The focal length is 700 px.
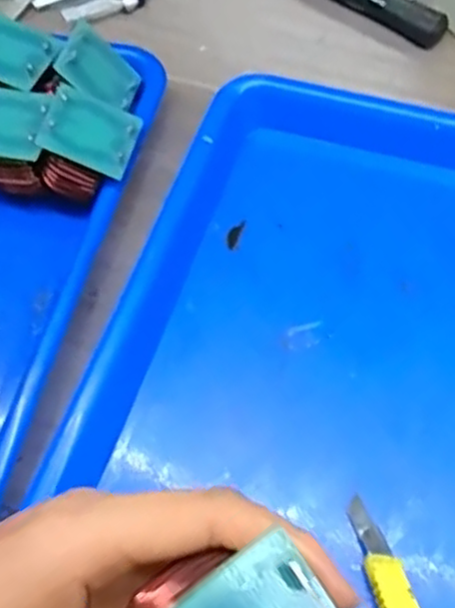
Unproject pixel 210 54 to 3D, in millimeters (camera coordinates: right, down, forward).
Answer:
(-11, -168, 491)

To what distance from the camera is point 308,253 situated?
1.323 ft

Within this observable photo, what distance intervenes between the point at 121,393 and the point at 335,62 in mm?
269

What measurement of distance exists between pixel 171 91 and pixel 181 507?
13.78 inches

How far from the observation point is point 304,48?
480 millimetres

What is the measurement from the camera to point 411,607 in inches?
11.26

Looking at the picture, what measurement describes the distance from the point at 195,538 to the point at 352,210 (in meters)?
0.276

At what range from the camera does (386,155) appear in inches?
16.31

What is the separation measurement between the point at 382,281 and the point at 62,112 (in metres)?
0.199

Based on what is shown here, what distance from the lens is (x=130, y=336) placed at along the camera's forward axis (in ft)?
1.202

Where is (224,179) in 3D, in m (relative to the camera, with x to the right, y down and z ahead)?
(-0.001, -0.072, 0.415)

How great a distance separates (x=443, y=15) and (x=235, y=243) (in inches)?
8.41

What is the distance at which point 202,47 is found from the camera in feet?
1.613

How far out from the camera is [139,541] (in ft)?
0.558

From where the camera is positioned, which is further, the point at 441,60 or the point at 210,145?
the point at 441,60

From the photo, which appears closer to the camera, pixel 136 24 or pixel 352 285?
pixel 352 285

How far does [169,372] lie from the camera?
0.369 meters

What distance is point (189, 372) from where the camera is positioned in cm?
37.1

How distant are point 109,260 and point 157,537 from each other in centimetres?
26.4

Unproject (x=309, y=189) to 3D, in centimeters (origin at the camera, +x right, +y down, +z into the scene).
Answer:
(4.9, -6.7, 41.6)
